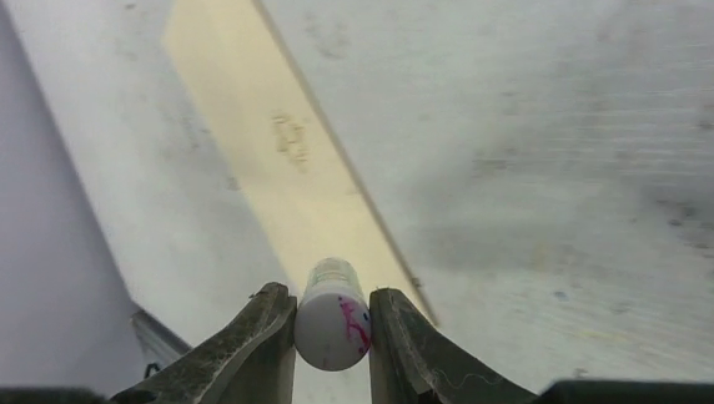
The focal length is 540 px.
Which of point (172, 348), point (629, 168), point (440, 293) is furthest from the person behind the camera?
point (172, 348)

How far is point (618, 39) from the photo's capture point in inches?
5.54

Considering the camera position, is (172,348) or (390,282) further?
(172,348)

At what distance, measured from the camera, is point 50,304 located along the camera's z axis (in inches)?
29.02

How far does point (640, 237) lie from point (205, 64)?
0.249 meters

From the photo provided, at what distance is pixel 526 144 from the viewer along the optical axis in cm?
17.3

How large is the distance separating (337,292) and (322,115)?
13.3cm

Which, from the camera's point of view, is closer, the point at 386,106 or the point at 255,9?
the point at 386,106

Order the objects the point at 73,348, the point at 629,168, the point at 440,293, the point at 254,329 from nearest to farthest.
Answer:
the point at 254,329
the point at 629,168
the point at 440,293
the point at 73,348

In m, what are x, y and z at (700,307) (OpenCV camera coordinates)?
(0.095, 0.029, 0.150)

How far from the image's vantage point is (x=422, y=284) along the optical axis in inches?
9.44

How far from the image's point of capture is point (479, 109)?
18.1cm

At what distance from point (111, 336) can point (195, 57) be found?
2.035 feet

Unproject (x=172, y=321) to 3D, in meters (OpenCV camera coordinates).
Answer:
(-0.219, 0.142, 0.631)

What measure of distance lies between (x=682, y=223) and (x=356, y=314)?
91 millimetres

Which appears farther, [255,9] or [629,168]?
[255,9]

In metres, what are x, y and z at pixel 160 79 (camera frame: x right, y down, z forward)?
(-0.136, -0.085, 0.375)

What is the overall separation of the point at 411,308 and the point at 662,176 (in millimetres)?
80

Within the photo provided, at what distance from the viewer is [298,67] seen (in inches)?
9.78

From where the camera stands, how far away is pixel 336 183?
0.260m

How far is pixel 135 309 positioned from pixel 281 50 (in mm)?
682

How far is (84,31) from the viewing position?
460mm

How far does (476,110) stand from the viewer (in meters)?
0.183
